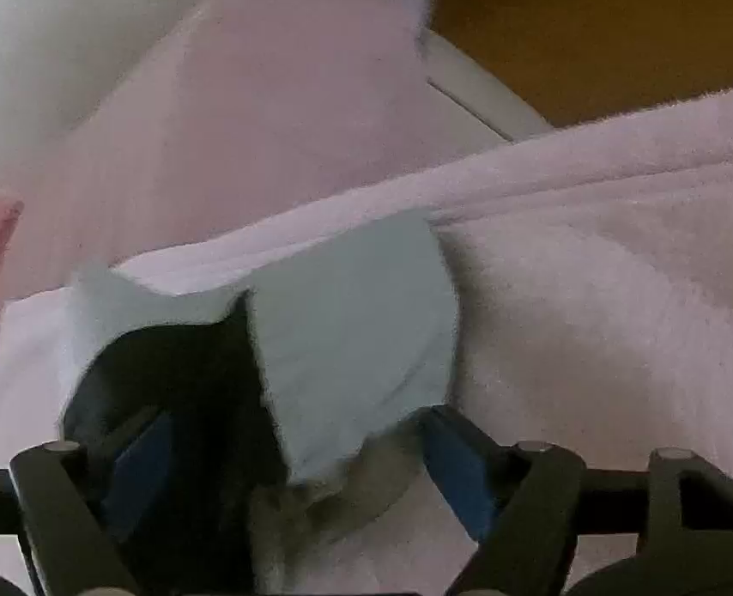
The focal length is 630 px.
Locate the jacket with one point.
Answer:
(354, 346)

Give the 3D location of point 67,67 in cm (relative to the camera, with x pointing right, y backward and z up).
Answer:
(-66.5, -127.4, 52.1)

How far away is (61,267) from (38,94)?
1163 mm

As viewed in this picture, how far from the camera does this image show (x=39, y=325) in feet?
1.565

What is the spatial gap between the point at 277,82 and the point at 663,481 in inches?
12.57

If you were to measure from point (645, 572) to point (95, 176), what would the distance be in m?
0.512

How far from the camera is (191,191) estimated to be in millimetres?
343

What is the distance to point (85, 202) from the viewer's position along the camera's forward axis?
49.2cm

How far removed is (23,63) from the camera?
4.133 ft

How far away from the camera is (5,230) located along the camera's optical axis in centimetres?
73.7

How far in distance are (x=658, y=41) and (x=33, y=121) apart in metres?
1.511

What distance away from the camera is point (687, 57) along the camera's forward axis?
67.3cm

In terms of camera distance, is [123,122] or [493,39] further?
[493,39]

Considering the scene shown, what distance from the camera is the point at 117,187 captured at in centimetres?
42.7

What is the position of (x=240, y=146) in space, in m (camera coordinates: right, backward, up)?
(-0.067, -0.338, 0.082)

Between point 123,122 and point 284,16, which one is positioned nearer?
point 284,16

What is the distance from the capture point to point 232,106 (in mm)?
352

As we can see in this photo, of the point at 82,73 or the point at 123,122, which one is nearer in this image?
the point at 123,122
